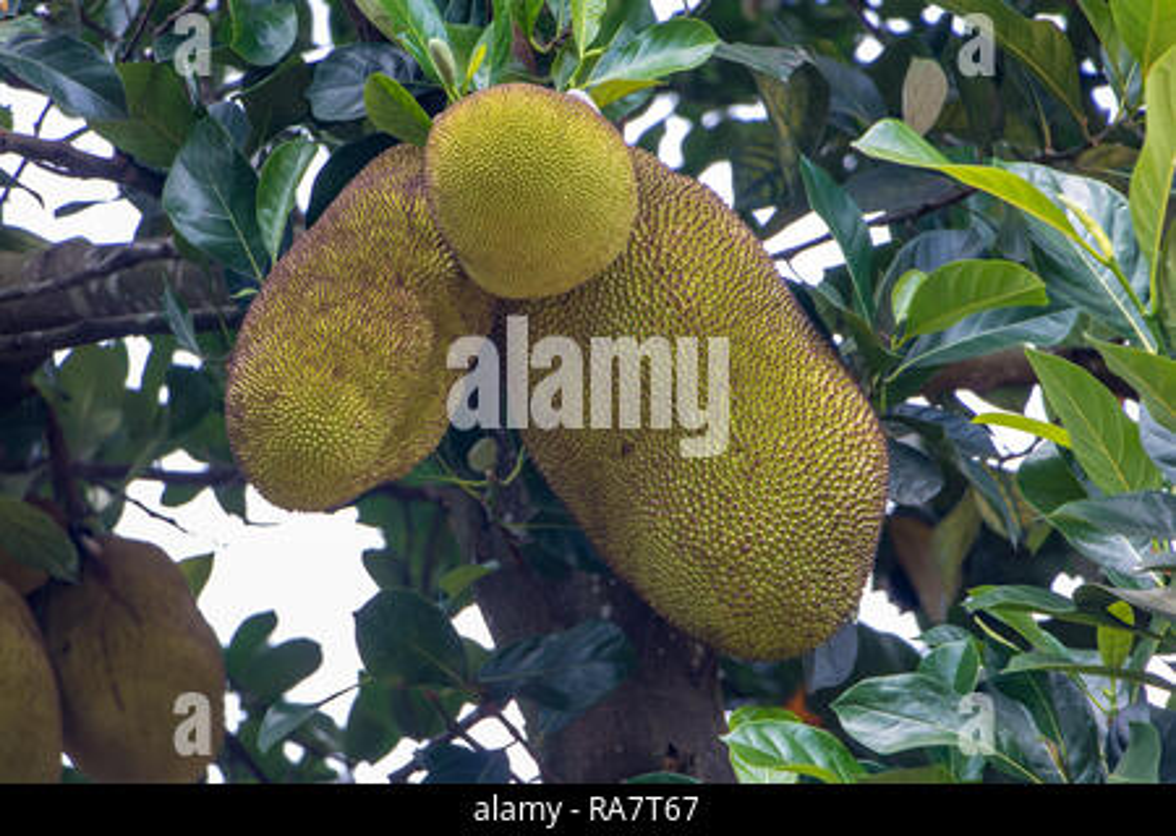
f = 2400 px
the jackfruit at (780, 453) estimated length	44 centimeters.
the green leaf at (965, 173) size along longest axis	16 centimeters.
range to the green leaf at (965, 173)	166 centimeters.
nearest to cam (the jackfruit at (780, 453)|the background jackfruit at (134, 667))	The jackfruit.
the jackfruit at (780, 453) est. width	27 centimeters.
